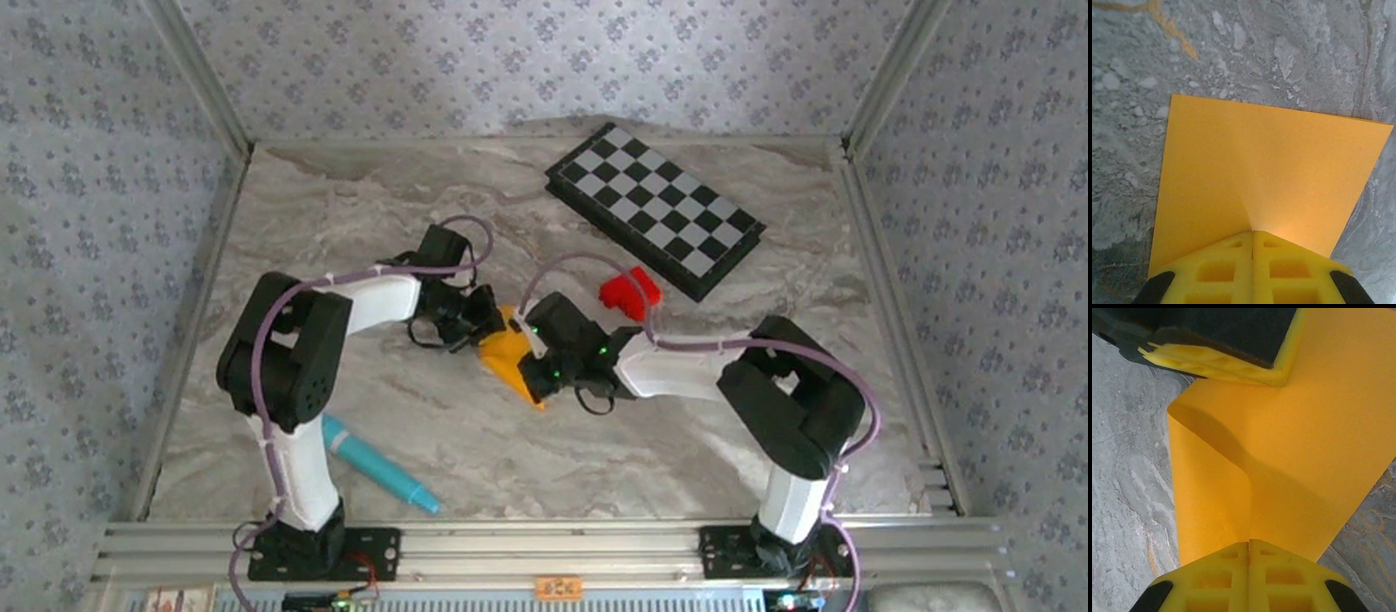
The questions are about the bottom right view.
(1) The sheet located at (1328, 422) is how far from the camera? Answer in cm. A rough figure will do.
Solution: Maybe 11 centimeters.
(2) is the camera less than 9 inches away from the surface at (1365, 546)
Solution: yes
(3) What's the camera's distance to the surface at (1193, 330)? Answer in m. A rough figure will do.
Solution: 0.06 meters.
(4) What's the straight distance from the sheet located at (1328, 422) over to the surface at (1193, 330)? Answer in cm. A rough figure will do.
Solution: roughly 7 centimeters
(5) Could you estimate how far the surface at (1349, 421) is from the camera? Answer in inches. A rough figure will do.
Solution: About 4 inches.
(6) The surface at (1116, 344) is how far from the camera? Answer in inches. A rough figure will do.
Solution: Looks like 3 inches.
